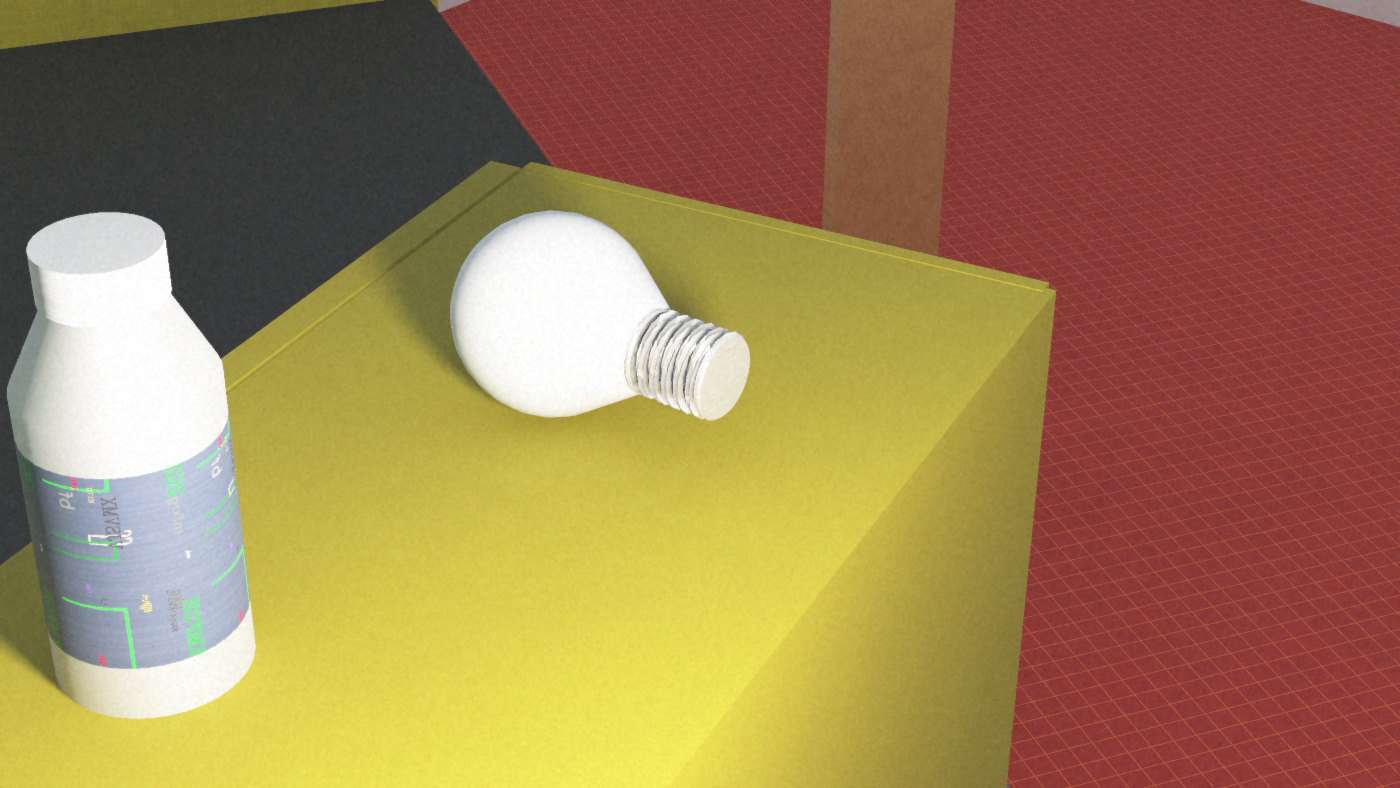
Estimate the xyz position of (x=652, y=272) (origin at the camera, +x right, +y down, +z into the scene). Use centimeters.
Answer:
(-1.5, -3.9, 74.3)

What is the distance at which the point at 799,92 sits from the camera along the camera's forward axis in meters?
3.800

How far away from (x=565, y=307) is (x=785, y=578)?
98 mm

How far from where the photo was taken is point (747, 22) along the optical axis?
405.8 centimetres

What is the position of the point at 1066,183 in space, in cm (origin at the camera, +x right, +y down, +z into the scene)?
(56.1, -32.2, 351.4)

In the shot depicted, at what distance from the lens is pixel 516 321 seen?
0.631 meters

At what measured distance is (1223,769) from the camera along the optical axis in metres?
2.350

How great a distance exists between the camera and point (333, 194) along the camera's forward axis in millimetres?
1874

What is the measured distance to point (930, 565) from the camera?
68.1 centimetres

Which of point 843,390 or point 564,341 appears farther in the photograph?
point 843,390

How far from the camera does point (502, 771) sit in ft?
1.751

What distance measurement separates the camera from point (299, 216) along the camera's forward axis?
72.41 inches

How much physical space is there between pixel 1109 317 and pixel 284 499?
262.0cm

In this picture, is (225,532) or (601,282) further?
(601,282)

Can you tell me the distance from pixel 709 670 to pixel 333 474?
0.136 m

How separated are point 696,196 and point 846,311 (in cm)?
275.9

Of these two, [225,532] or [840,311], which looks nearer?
[225,532]
